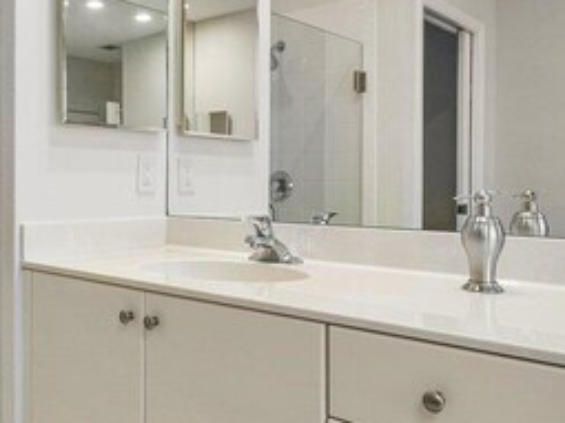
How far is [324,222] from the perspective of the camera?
5.68 feet

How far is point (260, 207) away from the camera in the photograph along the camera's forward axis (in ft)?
6.15

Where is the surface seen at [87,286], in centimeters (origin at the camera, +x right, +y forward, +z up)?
(-46, 141, -17)

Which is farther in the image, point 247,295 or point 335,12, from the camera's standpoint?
point 335,12

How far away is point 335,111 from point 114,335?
818 millimetres

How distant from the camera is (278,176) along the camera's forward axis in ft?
6.05

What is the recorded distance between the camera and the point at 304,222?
1.78 metres

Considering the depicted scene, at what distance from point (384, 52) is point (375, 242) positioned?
470mm

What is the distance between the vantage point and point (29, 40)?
62.4 inches

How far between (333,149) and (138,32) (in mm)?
693

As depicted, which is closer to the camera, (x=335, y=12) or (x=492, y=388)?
(x=492, y=388)

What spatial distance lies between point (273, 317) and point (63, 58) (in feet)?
3.31

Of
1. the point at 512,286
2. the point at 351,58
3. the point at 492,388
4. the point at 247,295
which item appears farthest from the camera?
the point at 351,58

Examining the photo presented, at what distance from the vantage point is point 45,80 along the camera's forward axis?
1622 millimetres

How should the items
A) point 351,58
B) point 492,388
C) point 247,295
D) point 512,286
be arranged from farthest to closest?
point 351,58 > point 512,286 > point 247,295 > point 492,388

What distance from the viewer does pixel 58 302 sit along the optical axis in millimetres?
1482

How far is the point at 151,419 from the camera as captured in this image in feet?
4.22

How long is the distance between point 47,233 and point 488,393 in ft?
3.83

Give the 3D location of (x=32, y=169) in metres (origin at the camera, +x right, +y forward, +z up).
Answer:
(-0.67, 1.59, 0.11)

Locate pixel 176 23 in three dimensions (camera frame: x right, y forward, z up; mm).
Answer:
(-345, 1961, 599)

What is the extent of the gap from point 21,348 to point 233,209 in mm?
734

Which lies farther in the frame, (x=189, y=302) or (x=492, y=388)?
(x=189, y=302)

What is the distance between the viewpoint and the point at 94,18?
1723mm
